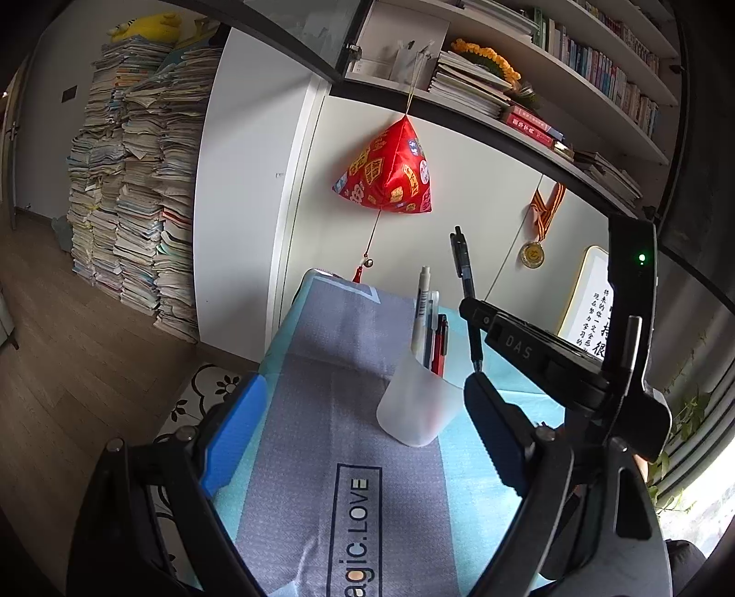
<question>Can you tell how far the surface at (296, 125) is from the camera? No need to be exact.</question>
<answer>18 inches</answer>
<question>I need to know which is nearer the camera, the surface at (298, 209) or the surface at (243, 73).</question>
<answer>the surface at (243, 73)</answer>
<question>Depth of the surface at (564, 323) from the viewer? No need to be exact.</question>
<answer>15 inches</answer>
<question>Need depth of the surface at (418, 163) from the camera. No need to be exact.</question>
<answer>18 inches</answer>
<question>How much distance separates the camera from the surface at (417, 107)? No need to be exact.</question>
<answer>20 inches</answer>
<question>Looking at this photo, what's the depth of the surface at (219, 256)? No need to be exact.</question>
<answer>25 inches</answer>
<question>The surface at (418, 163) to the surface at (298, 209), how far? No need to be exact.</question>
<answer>12 inches</answer>
